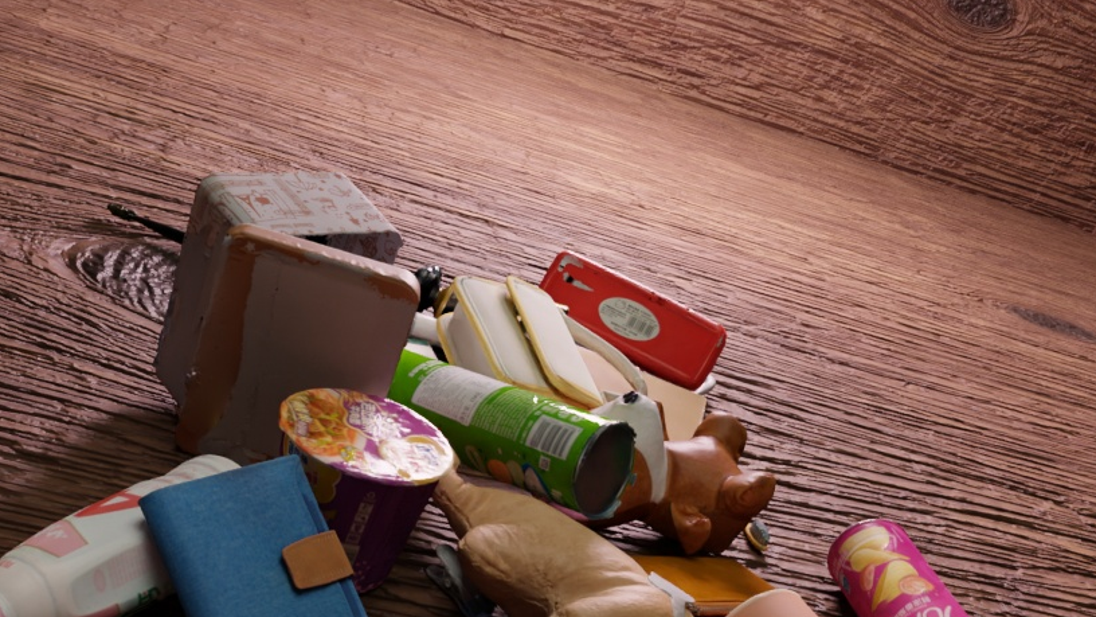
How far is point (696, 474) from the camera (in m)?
0.88
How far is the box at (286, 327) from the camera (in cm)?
85.0
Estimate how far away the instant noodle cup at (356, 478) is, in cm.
78.3
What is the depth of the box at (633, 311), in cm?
127.7
